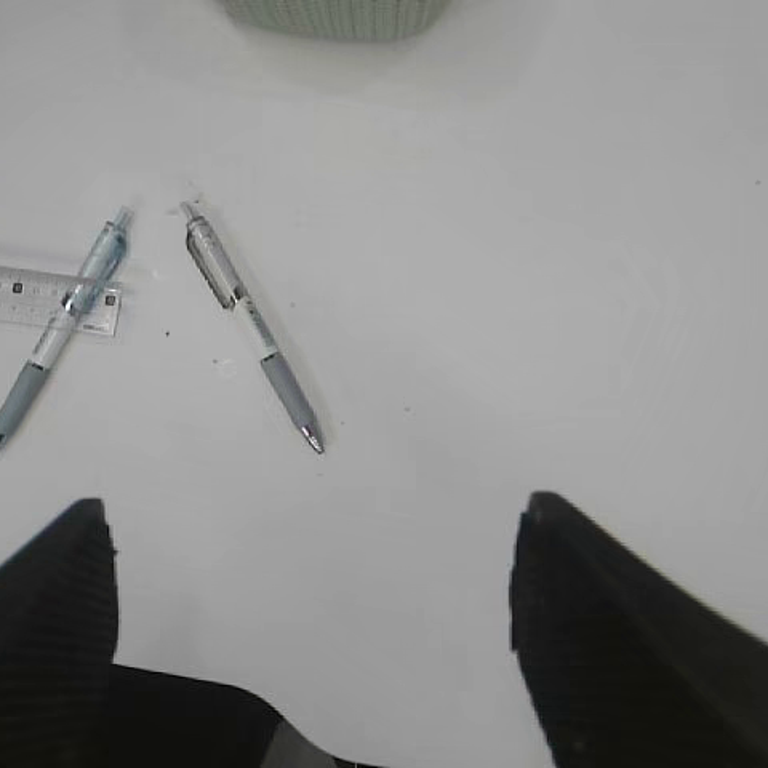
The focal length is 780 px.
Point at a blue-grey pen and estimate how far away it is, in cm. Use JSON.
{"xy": [205, 247], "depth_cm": 40.8}
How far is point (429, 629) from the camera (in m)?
0.385
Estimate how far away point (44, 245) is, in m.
0.427
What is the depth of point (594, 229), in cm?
39.7
